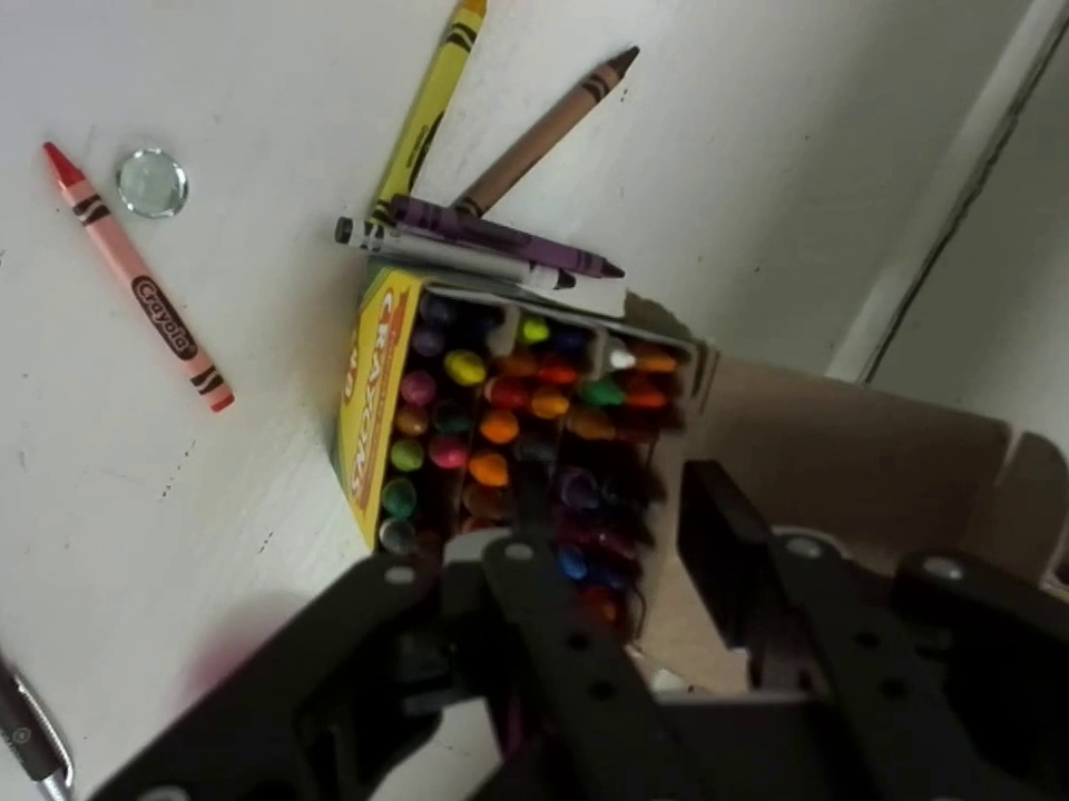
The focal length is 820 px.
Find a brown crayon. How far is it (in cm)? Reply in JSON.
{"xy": [562, 118], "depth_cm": 27.3}
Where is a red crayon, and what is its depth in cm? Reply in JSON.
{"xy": [82, 198], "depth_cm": 23.7}
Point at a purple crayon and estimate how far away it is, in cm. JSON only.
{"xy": [419, 215], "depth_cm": 25.4}
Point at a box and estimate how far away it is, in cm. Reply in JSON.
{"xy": [890, 471], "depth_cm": 14.8}
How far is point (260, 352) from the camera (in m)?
0.268
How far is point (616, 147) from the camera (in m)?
0.286
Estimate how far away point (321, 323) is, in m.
0.271
